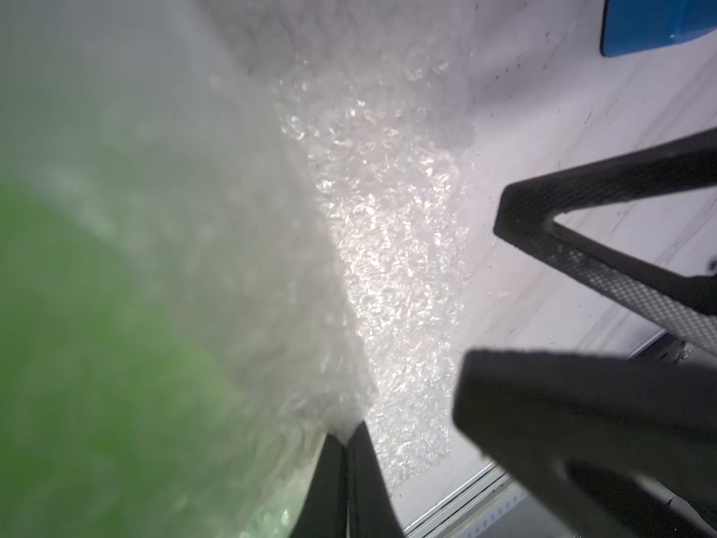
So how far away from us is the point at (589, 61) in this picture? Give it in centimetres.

About 13.5 centimeters.

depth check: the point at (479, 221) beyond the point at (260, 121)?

Yes.

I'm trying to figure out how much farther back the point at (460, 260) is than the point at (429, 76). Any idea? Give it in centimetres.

About 4.5 centimeters.

